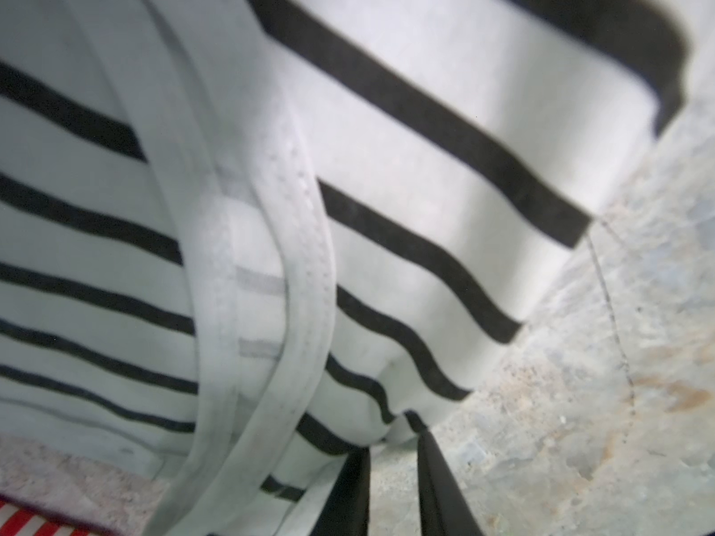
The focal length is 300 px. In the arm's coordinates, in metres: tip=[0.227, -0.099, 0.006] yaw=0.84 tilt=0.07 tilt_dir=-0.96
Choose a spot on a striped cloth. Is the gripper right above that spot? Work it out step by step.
Striped cloth: at (288, 199)
Where the gripper would land: (391, 448)
Offset right in the picture ≈ -0.019 m
Offset up in the picture ≈ 0.074 m
Picture right, in the arm's axes = (cos(yaw), sin(yaw)) = (cos(0.84), sin(0.84)) = (0.667, 0.745)
Picture up, in the arm's axes = (-sin(yaw), cos(yaw)) = (-0.745, 0.667)
Move = offset right × picture right + offset up × picture up = -0.019 × (0.667, 0.745) + 0.074 × (-0.745, 0.667) = (-0.068, 0.035) m
Target = tip + move = (0.227, -0.099) + (-0.068, 0.035) = (0.159, -0.064) m
Distance to move = √((-0.068)² + 0.035²) = 0.076 m
Lined up (within 0.02 m)? 0.076 ≥ 0.02, so no
